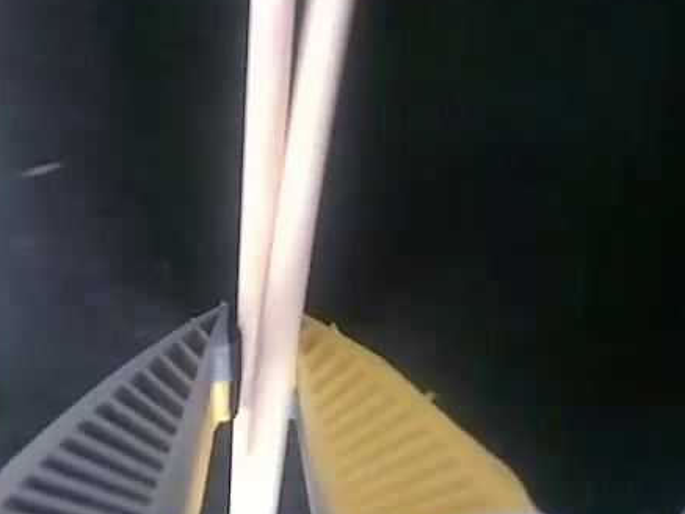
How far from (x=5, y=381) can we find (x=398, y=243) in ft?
0.277

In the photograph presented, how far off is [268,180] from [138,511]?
54 millimetres

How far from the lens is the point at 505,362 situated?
144mm

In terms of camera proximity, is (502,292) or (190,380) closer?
(190,380)

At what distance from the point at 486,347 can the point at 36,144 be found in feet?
0.303

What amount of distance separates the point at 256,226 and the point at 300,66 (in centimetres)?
2.8

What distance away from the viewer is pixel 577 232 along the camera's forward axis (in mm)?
132

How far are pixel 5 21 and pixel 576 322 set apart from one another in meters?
0.116

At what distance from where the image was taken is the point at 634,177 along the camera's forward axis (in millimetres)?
128

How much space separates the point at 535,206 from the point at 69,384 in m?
0.097

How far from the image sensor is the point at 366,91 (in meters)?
0.121

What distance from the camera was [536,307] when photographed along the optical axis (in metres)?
0.138

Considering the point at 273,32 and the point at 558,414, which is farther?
the point at 558,414

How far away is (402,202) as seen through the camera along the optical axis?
0.425ft

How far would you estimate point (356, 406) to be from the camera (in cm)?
10.7

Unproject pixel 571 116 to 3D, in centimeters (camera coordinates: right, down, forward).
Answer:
(3.9, -2.4, 12.3)

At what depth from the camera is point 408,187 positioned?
0.128 m

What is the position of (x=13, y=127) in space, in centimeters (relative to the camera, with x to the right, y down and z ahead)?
(-5.8, -2.3, 12.3)

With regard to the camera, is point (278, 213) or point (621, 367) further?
point (621, 367)

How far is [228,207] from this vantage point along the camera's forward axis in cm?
13.0

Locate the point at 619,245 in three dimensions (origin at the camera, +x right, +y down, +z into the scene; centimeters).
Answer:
(5.1, -0.2, 13.3)
